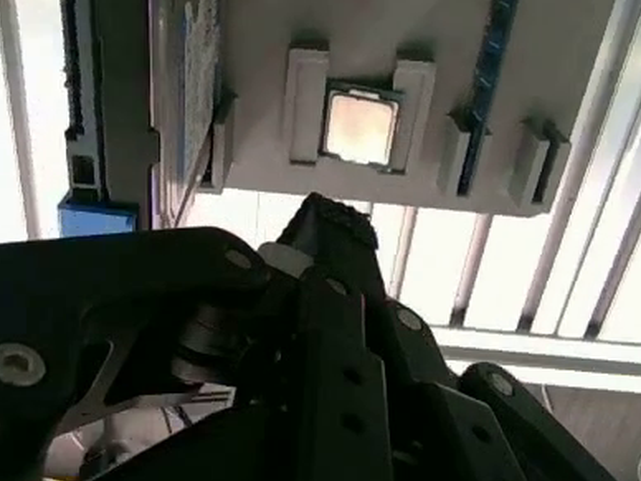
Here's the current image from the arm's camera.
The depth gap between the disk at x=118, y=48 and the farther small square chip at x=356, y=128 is fifteen centimetres.
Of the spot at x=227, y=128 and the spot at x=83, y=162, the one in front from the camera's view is the spot at x=83, y=162.
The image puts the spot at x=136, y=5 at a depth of fifteen centimetres.
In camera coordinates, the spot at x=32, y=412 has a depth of seven centimetres.
